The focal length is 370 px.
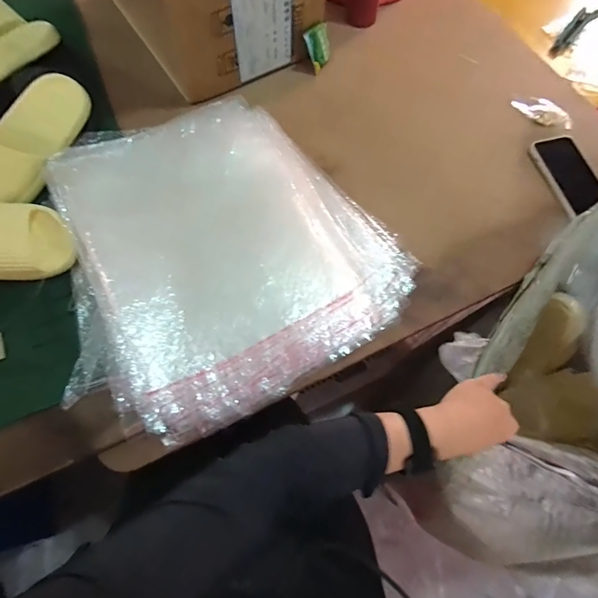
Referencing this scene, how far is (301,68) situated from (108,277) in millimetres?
519

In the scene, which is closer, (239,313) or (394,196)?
(239,313)

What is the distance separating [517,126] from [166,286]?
0.65 metres

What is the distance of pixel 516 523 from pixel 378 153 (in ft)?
2.15

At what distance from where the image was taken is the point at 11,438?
0.43 m

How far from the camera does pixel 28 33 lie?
23.41 inches

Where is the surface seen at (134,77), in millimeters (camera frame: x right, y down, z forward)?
(-331, -447, 740)

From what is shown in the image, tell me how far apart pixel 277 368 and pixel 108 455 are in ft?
0.75

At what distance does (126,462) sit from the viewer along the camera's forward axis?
1.471 feet

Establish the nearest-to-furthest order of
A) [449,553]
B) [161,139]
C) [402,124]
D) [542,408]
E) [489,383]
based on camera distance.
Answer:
[489,383]
[161,139]
[542,408]
[402,124]
[449,553]

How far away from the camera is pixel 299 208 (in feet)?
1.77

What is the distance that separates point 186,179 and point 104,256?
16.1 centimetres

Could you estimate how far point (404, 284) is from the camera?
1.731ft

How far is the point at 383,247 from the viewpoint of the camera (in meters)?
0.55

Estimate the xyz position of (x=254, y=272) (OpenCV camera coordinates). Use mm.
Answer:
(-61, -36, 502)

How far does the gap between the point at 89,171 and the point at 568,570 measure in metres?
0.89

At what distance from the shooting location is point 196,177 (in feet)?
1.75

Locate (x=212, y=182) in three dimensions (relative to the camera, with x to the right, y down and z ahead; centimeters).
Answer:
(-12.6, -17.2, 53.9)

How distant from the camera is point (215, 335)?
1.558ft

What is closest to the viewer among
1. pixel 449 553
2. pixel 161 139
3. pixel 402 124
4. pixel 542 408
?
pixel 161 139

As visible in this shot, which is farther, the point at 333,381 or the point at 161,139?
the point at 333,381

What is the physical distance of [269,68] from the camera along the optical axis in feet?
2.17

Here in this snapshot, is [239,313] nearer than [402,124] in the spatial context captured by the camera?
Yes
